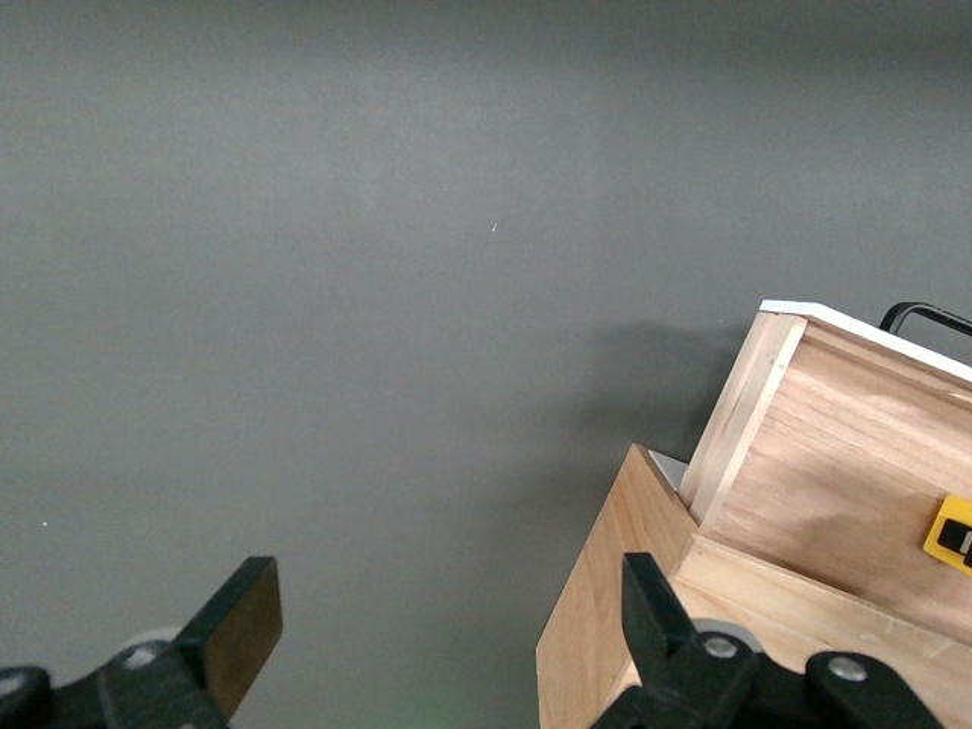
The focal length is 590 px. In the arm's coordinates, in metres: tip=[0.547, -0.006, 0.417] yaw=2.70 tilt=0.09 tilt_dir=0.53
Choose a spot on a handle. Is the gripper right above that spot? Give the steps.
Handle: at (896, 315)
Going straight down, the gripper lands at: (503, 362)
Gap right in the picture ≈ 0.288 m
Gap up in the picture ≈ 0.052 m
Picture right, in the arm's axes = (cos(yaw), sin(yaw)) = (cos(2.70), sin(2.70)) = (-0.904, 0.427)
Picture up, in the arm's axes = (-sin(yaw), cos(yaw)) = (-0.427, -0.904)
Move = gap right × picture right + gap up × picture up = 0.288 × (-0.904, 0.427) + 0.052 × (-0.427, -0.904) = (-0.283, 0.076) m
New position = tip + move = (0.547, -0.006) + (-0.283, 0.076) = (0.264, 0.070) m
Distance to move = √((-0.283)² + 0.076²) = 0.293 m
Lined up (within 0.02 m)? 0.293 ≥ 0.02, so no
